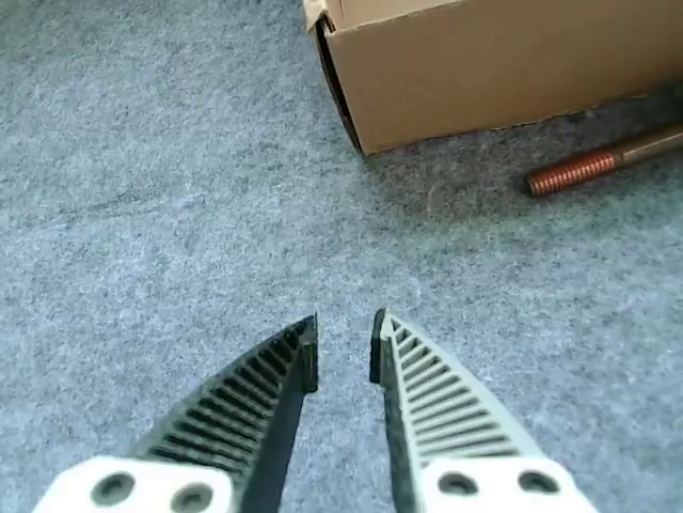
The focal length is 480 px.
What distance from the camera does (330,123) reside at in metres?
0.196

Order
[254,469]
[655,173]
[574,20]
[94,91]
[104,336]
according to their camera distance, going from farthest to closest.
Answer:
1. [94,91]
2. [104,336]
3. [655,173]
4. [574,20]
5. [254,469]

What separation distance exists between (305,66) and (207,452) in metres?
0.172

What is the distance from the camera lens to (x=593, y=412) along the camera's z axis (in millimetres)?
137

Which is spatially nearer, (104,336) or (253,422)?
(253,422)

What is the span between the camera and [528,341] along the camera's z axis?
5.84 inches

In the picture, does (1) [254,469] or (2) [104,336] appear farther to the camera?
(2) [104,336]

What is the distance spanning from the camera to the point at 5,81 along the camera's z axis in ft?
0.845

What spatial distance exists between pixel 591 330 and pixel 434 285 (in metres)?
0.048

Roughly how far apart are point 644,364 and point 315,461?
10.1 centimetres

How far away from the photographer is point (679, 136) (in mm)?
152

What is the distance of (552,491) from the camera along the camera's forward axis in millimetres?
76

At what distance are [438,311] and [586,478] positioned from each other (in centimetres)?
6.1

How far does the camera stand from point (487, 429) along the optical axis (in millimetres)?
89

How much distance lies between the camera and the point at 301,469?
0.150m

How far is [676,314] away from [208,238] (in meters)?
0.159

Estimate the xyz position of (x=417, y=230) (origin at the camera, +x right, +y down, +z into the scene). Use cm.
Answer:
(2.7, -0.9, 17.0)

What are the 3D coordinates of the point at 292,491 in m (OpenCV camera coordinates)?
(-0.015, 0.072, 0.148)

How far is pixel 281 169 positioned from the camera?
7.63 inches

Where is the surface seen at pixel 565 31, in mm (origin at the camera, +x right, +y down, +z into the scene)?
(63, -63, 136)

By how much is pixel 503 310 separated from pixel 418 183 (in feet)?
0.179

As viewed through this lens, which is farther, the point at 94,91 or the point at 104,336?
the point at 94,91

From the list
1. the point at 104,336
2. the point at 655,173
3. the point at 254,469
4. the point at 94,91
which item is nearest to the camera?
the point at 254,469
